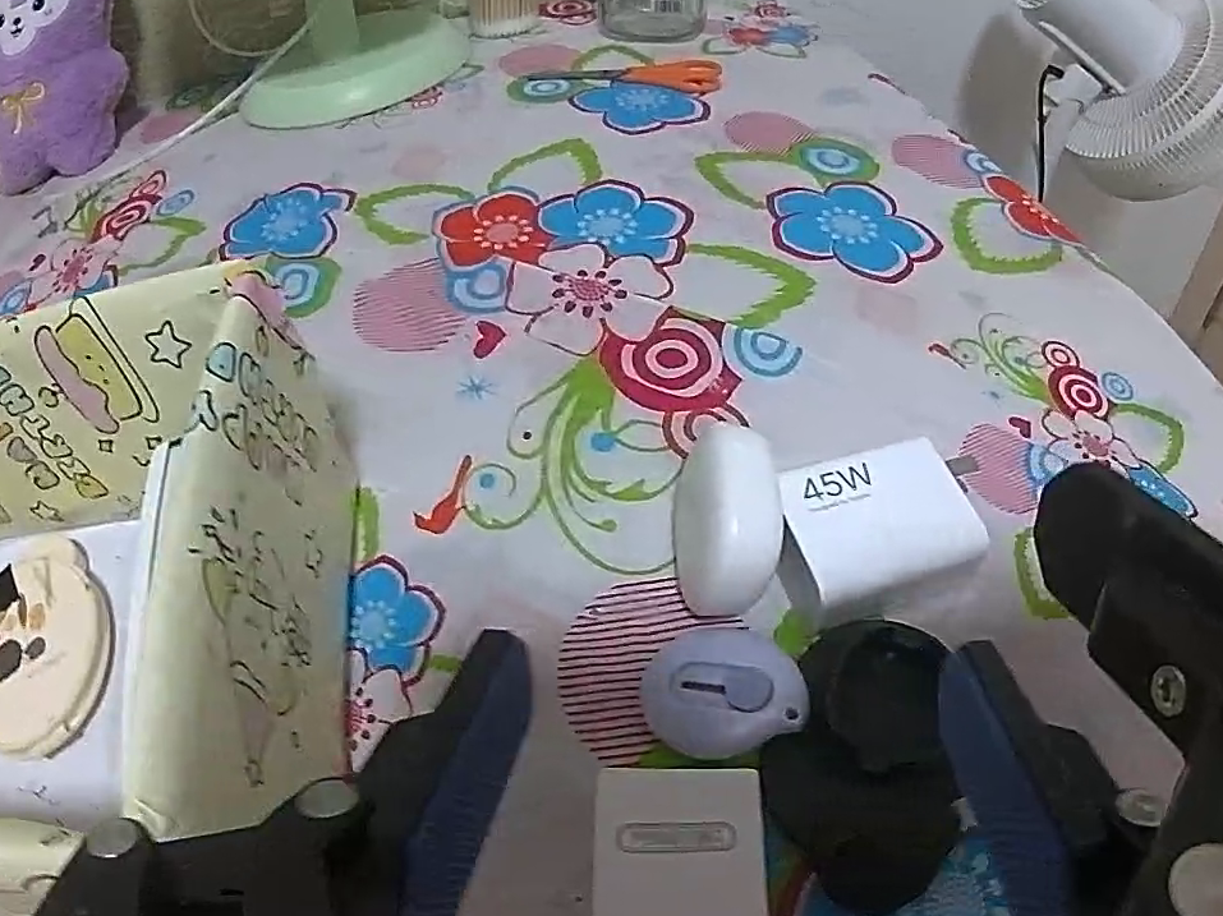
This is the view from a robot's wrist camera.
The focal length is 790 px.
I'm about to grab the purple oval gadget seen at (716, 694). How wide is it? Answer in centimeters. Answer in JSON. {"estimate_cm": 4.1}
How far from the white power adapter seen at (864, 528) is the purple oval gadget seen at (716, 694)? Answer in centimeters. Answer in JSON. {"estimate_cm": 6.2}
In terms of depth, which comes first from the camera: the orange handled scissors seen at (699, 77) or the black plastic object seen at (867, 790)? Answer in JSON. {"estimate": "black plastic object"}
